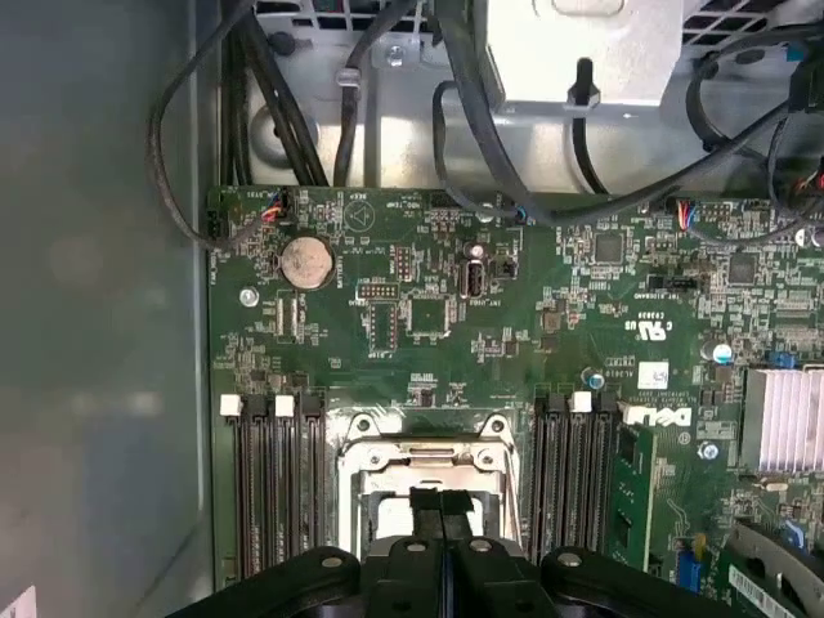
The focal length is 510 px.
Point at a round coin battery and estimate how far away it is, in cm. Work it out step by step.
Position in the image: (307, 262)
Edges: (288, 243), (325, 280)
Apparent span = √((325 - 288)² + (280 - 243)²) = 52 px
Real span ≈ 2.1 cm
Depth = focal length · real span / apparent span = 510 · 2.1 / 52 = 20.6 cm
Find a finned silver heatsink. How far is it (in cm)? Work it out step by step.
Position in the image: (786, 417)
Edges: (782, 370), (782, 471)
Apparent span = 471 - 370 = 101 px
Real span ≈ 4.4 cm
Depth = focal length · real span / apparent span = 510 · 4.4 / 101 = 22.2 cm
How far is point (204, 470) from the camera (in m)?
0.21
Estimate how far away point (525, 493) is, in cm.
21.8
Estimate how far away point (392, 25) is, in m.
0.19
